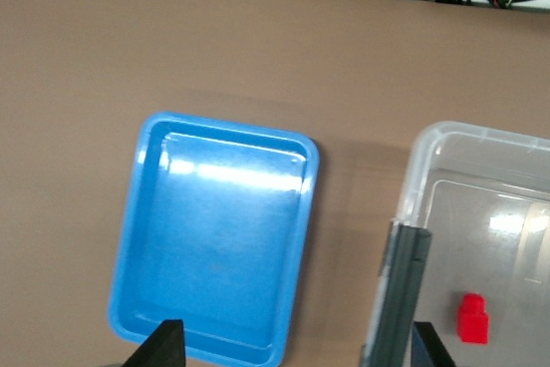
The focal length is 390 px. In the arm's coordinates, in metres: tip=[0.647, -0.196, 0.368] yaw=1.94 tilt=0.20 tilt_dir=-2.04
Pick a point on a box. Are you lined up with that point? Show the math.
Box: at (438, 149)
Spot straight below the gripper: (350, 258)
Offset right in the image ≈ 0.097 m
Offset up in the image ≈ 0.118 m
Image right, in the arm's axes = (cos(yaw), sin(yaw)) = (cos(1.94), sin(1.94)) = (-0.361, 0.933)
Image up, in the arm's axes = (-sin(yaw), cos(yaw)) = (-0.933, -0.361)
Move = offset right * image right + offset up * image up = 0.097 * (-0.361, 0.933) + 0.118 * (-0.933, -0.361) = (-0.145, 0.048) m
New position = tip + move = (0.647, -0.196) + (-0.145, 0.048) = (0.502, -0.148) m
Distance to move = sqrt((-0.145)^2 + 0.048^2) = 0.153 m
Lined up (within 0.02 m)? 0.153 >= 0.02, so no
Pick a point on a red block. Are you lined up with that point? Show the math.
Red block: at (472, 316)
Spot straight below the gripper: (350, 258)
Offset right in the image ≈ 0.148 m
Offset up in the image ≈ -0.068 m
Image right, in the arm's axes = (cos(yaw), sin(yaw)) = (cos(1.94), sin(1.94)) = (-0.361, 0.933)
Image up, in the arm's axes = (-sin(yaw), cos(yaw)) = (-0.933, -0.361)
Move = offset right * image right + offset up * image up = 0.148 * (-0.361, 0.933) + (-0.068) * (-0.933, -0.361) = (0.010, 0.163) m
New position = tip + move = (0.647, -0.196) + (0.010, 0.163) = (0.657, -0.033) m
Distance to move = sqrt(0.010^2 + 0.163^2) = 0.163 m
Lined up (within 0.02 m)? 0.163 >= 0.02, so no
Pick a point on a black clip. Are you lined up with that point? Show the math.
Black clip: at (399, 323)
Spot straight below the gripper: (350, 258)
Offset right in the image ≈ 0.054 m
Offset up in the image ≈ -0.044 m
Image right, in the arm's axes = (cos(yaw), sin(yaw)) = (cos(1.94), sin(1.94)) = (-0.361, 0.933)
Image up, in the arm's axes = (-sin(yaw), cos(yaw)) = (-0.933, -0.361)
Move = offset right * image right + offset up * image up = 0.054 * (-0.361, 0.933) + (-0.044) * (-0.933, -0.361) = (0.022, 0.066) m
New position = tip + move = (0.647, -0.196) + (0.022, 0.066) = (0.669, -0.130) m
Distance to move = sqrt(0.022^2 + 0.066^2) = 0.070 m
Lined up (within 0.02 m)? 0.070 >= 0.02, so no
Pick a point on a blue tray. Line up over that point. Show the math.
Blue tray: at (215, 237)
Spot straight below the gripper: (350, 258)
Offset right in the image ≈ -0.193 m
Offset up in the image ≈ 0.030 m
Image right, in the arm's axes = (cos(yaw), sin(yaw)) = (cos(1.94), sin(1.94)) = (-0.361, 0.933)
Image up, in the arm's axes = (-sin(yaw), cos(yaw)) = (-0.933, -0.361)
Move = offset right * image right + offset up * image up = -0.193 * (-0.361, 0.933) + 0.030 * (-0.933, -0.361) = (0.042, -0.191) m
New position = tip + move = (0.647, -0.196) + (0.042, -0.191) = (0.689, -0.387) m
Distance to move = sqrt(0.042^2 + (-0.191)^2) = 0.196 m
Lined up already (within 0.02 m)? 0.196 >= 0.02, so no
